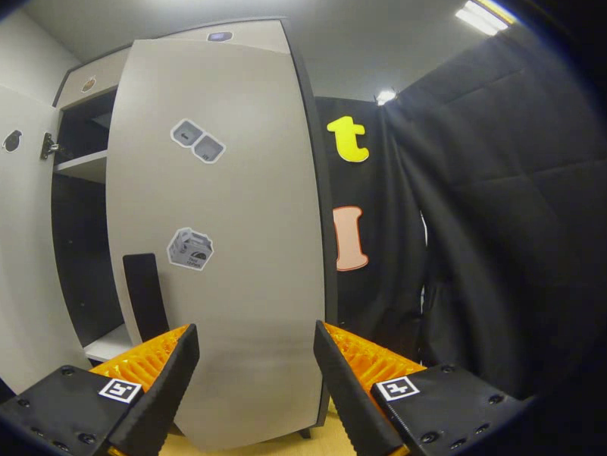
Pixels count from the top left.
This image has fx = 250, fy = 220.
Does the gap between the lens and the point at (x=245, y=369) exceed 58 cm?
No
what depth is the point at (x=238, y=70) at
Roughly 28.6 cm
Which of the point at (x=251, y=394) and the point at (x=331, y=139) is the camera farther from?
The point at (x=331, y=139)
